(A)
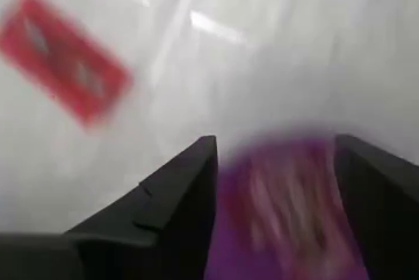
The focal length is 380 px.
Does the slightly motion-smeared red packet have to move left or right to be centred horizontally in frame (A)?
right
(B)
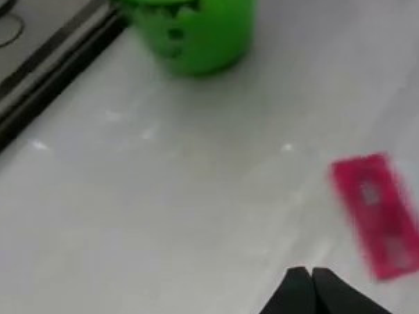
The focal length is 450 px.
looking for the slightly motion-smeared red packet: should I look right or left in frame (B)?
right
